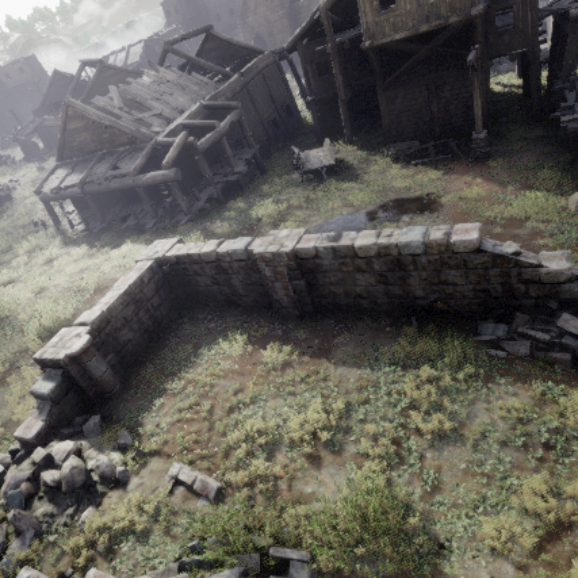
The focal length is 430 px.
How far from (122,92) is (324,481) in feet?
81.7

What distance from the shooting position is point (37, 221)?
2935cm

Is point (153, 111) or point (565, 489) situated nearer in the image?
point (565, 489)

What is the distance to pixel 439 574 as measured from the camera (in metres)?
6.86

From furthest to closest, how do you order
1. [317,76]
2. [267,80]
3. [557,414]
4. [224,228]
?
[267,80]
[317,76]
[224,228]
[557,414]

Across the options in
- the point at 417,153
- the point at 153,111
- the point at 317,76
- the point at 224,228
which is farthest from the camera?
the point at 317,76

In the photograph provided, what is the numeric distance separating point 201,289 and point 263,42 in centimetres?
4980

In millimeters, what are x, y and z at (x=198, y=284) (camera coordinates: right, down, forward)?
(-3184, -133, 15041)

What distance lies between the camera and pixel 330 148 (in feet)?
75.9

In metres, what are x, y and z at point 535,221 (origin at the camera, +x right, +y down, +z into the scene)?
(8.38, -2.29, 15.13)

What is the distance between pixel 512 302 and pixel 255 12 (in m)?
49.9

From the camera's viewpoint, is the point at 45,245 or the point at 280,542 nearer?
the point at 280,542

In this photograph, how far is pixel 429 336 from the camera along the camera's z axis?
11606 millimetres

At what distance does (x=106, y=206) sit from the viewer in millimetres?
27379

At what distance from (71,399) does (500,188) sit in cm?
1723

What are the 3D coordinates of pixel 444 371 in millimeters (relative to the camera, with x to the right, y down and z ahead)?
(3704, 1980, 10431)

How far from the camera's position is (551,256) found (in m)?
10.4

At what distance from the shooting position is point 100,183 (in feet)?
76.4

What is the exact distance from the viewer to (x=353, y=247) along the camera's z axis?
38.2ft

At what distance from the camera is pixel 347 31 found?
968 inches

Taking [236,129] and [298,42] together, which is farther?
[236,129]

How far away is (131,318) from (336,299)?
6.53 metres

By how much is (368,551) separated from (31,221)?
96.5 feet
